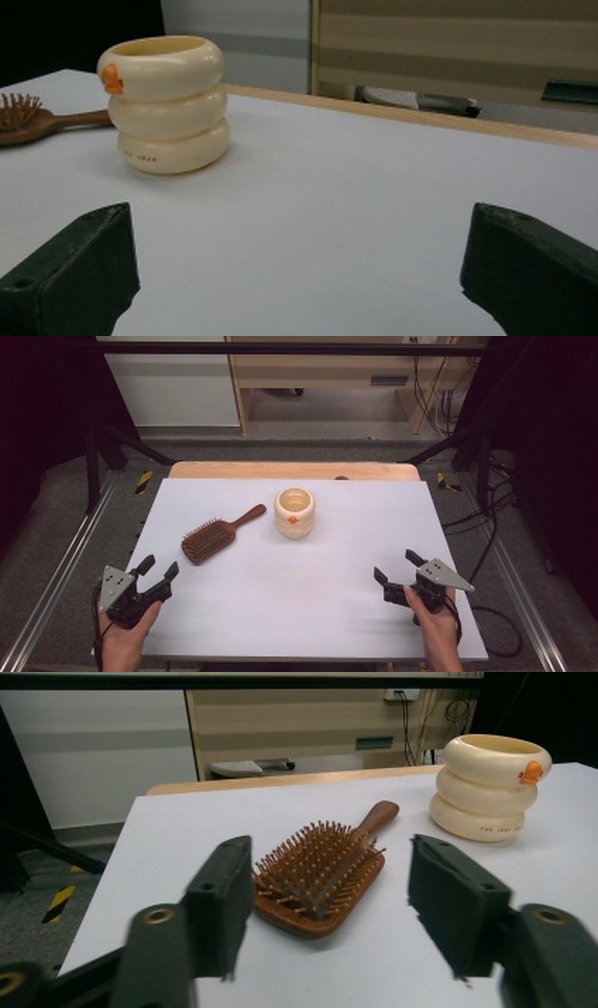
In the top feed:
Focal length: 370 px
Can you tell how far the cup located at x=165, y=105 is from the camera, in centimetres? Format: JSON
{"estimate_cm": 28.7}
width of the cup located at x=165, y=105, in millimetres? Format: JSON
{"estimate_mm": 100}
